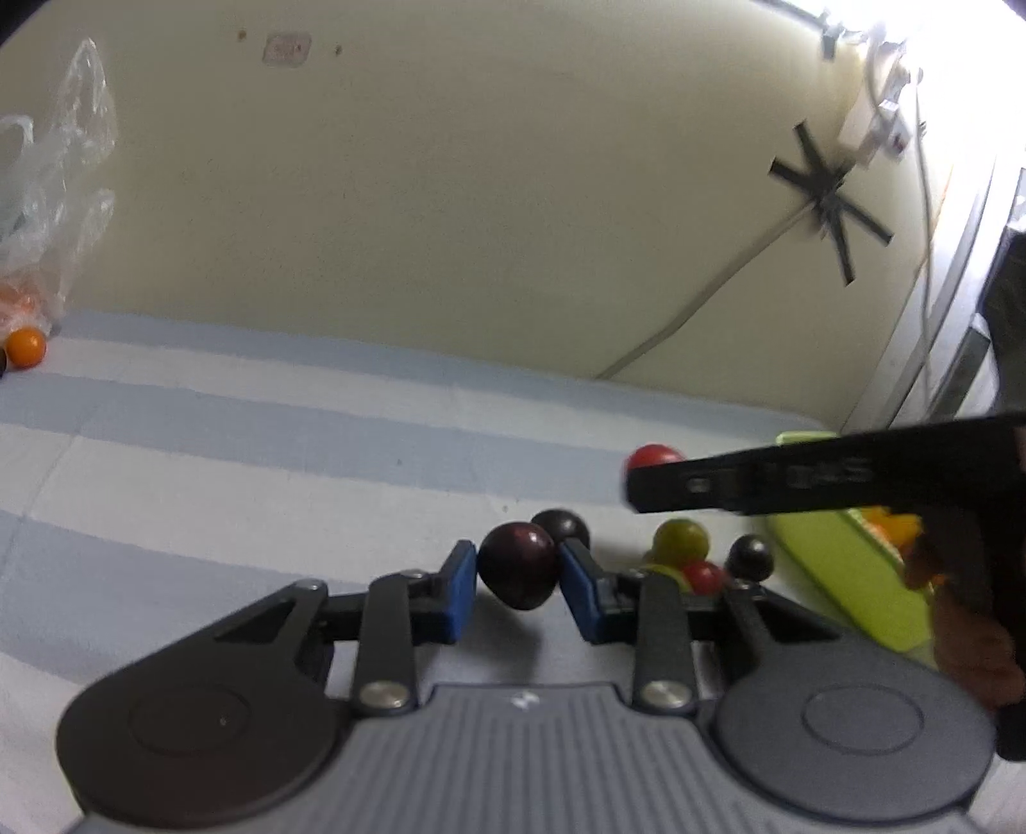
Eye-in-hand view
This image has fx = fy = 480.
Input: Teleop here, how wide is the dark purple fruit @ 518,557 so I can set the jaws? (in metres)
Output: roughly 0.027 metres
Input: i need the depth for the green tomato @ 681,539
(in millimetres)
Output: roughly 211 millimetres
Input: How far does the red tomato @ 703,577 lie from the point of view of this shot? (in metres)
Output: roughly 0.188 metres
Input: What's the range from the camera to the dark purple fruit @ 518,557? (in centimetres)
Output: roughly 13.8 centimetres
